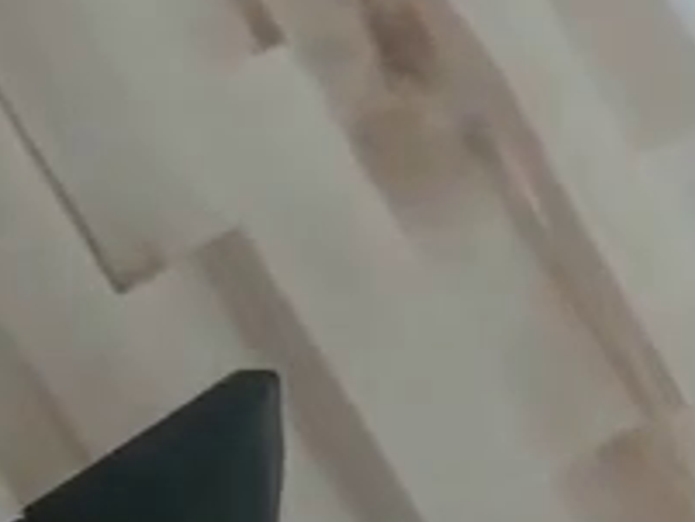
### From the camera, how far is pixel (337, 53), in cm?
37.4

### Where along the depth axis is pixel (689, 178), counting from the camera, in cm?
39.5

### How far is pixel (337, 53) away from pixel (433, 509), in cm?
15.3

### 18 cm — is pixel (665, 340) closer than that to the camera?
no

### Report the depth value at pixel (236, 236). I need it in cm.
36.2

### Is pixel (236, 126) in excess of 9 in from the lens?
yes

